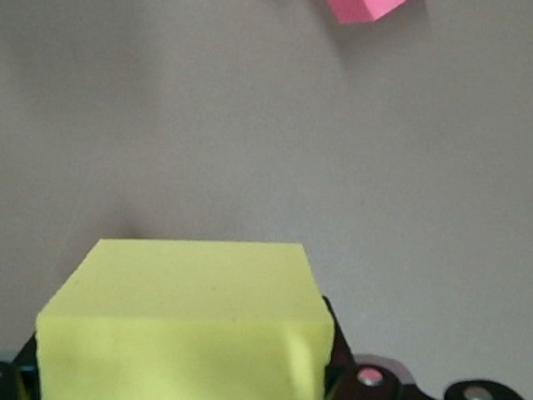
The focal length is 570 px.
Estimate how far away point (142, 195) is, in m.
0.346
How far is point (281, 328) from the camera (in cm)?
11.9
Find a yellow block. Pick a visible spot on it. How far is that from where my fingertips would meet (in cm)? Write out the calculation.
Where the fingertips would meet: at (194, 346), depth ≈ 16.4 cm
Yellow block: at (185, 349), depth ≈ 11.7 cm
Forward = object depth - fingertip depth = 11.7 - 16.4 = -4.7 cm
Right of the fingertips ≈ 0.1 cm
Down from the fingertips ≈ -1.7 cm
Straight-line distance = sqrt(forward^2 + right^2 + down^2) = sqrt((-4.7)^2 + 0.1^2 + (-1.7)^2) = 5.0 cm
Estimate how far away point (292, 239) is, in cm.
36.2
